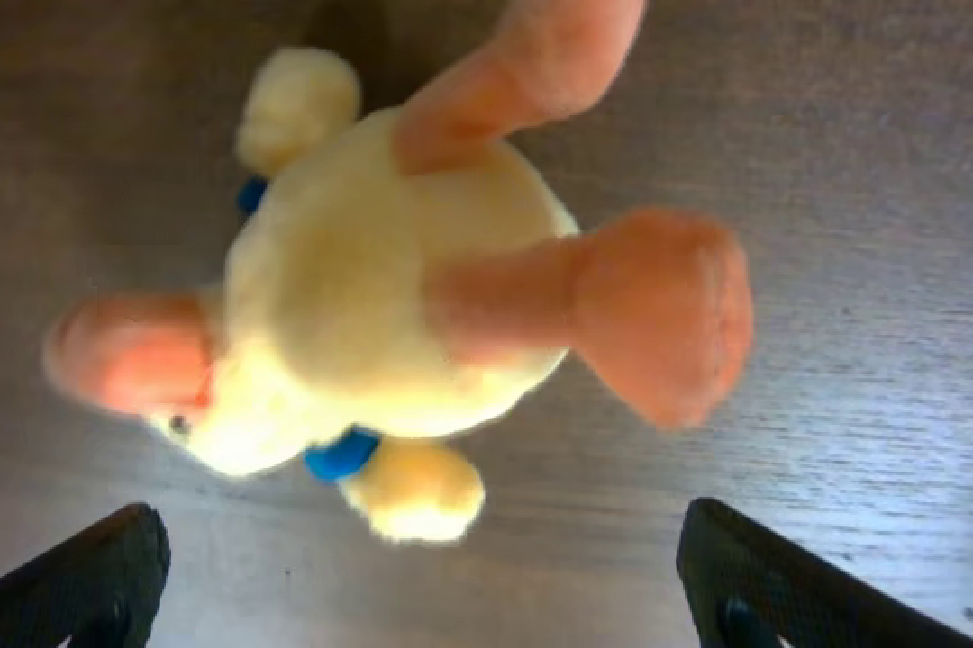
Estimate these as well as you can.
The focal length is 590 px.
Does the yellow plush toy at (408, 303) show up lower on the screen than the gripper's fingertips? no
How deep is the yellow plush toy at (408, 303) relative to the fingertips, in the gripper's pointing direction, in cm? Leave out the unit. 1.6
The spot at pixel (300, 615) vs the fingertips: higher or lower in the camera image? lower
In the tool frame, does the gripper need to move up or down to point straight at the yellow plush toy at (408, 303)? up
